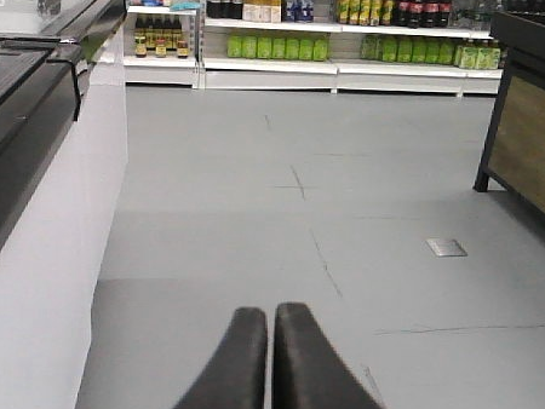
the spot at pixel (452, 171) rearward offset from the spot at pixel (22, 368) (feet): 7
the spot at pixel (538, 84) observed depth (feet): 7
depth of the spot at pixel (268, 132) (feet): 10
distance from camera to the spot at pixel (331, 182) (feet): 9
